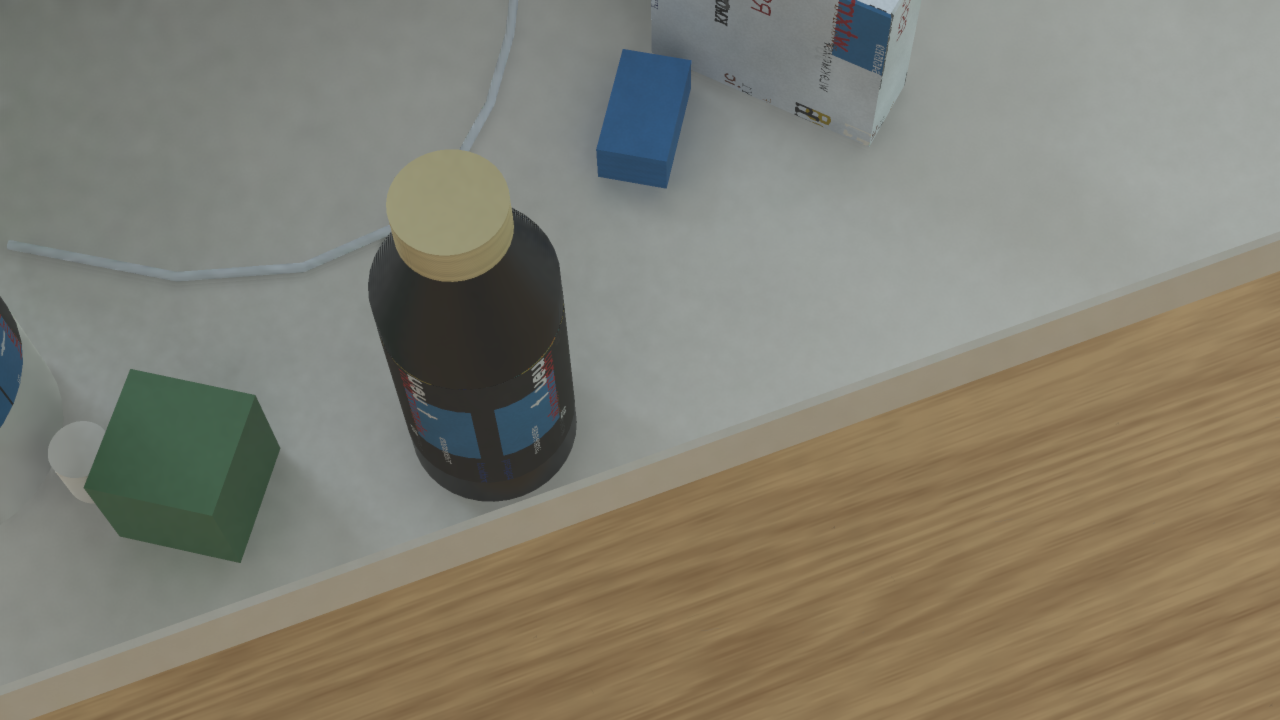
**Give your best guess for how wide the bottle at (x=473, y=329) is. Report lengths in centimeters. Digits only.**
4.8

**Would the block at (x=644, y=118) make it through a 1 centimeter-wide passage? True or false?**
False.

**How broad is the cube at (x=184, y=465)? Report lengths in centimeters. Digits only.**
5.1

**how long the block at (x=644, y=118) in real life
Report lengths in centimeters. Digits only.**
4.3

